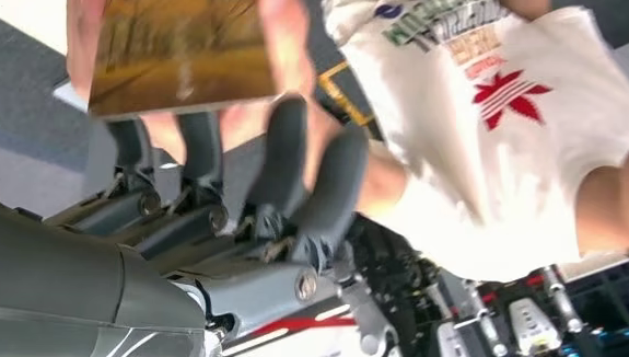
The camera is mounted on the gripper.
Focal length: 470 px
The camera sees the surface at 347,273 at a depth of 186.6 centimetres.
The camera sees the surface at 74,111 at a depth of 168.5 centimetres.
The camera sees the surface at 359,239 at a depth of 202.0 centimetres.
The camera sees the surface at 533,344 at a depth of 350.3 centimetres.
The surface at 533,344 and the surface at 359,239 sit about 219.4 centimetres from each other.
